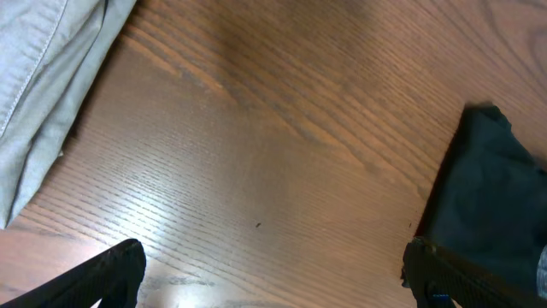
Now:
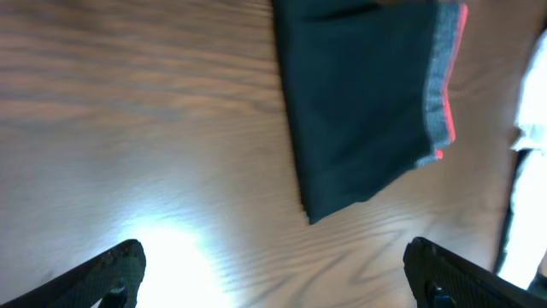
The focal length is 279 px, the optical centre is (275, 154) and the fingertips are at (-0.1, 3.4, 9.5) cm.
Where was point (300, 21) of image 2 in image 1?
[479, 146]
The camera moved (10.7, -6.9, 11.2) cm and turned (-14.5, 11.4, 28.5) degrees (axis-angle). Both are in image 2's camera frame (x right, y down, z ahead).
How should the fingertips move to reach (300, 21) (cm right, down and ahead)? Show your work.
In image 1: (479, 146)
Lens distortion: small
Without the rotation = (479, 146) rotated by (14.5, -11.4, -28.5) degrees = (374, -1)
Parallax in x = 374 - 300 = 74 px
Pixels from centre = 374 - 275 = 99 px
Depth = (focal length * move right - pixels from centre * move ahead) / parallax = (279 * 10.7 - 99 * 11.2) / 74 = (2985.3 - 1108.8) / 74 = 1876.5 / 74 = 25.4 cm
Right of the camera = (x - centre x) * depth / focal length = (300 - 275) * 25.4 / 279 = 2.3 cm
Down from the camera = (y - centre y) * depth / focal length = (21 - 154) * 25.4 / 279 = -12.1 cm
Offset = (right, down, depth) - fingertips = (2.3, -12.1, 25.4) - (-0.1, 3.4, 9.5) = (2.4, -15.5, 15.9) cm
If I closed now, would that point be between the fingertips? no
